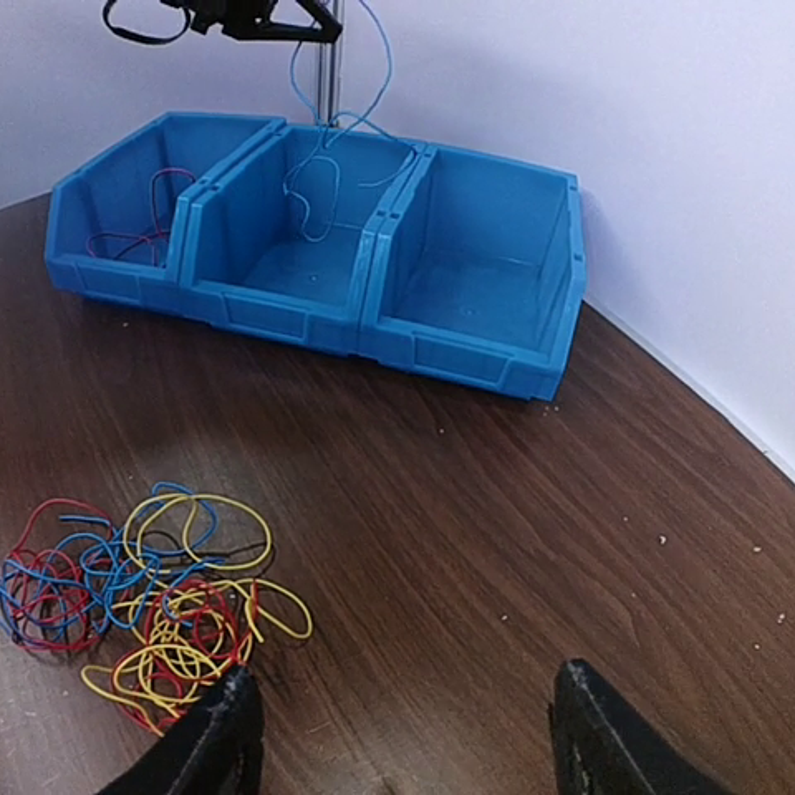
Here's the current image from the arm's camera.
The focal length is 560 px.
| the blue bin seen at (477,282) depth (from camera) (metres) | 0.550 |
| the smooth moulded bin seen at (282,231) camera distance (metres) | 0.580 |
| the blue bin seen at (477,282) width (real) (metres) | 0.149 |
